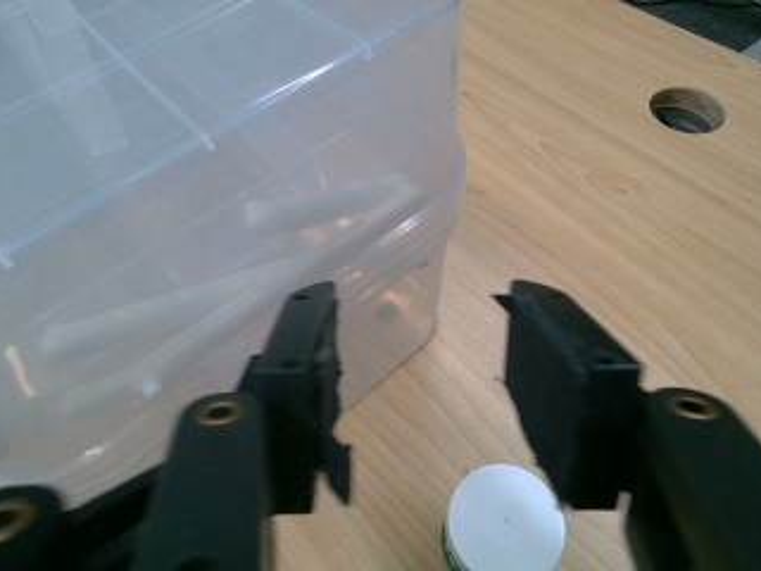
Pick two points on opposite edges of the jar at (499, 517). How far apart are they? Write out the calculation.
Physical span ≈ 3.9 cm
Edge pixels: (448, 517), (564, 517)
Apparent span = 564 − 448 = 116 px
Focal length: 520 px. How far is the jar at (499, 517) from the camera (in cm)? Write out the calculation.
Depth = focal length × physical span / apparent span = 520 × 3.9 / 116 = 17.5 cm
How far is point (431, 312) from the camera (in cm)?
25.5
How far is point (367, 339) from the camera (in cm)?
22.6
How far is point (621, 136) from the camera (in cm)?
35.0
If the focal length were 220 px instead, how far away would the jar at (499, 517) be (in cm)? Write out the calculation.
Depth = focal length × physical span / apparent span = 220 × 3.9 / 116 = 7.4 cm
